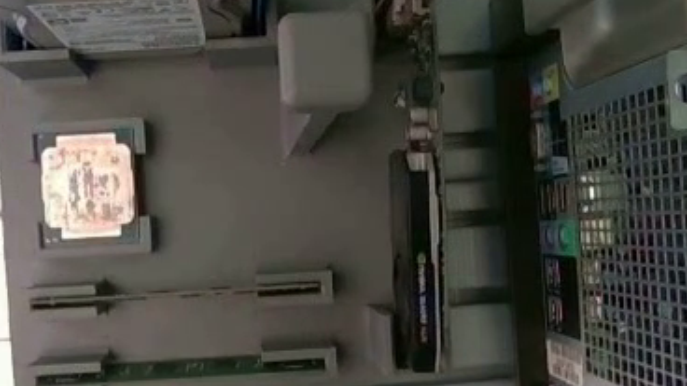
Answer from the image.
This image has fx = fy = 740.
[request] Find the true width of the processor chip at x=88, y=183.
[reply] Roughly 4.3 cm
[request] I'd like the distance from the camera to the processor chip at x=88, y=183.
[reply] Roughly 34.9 cm
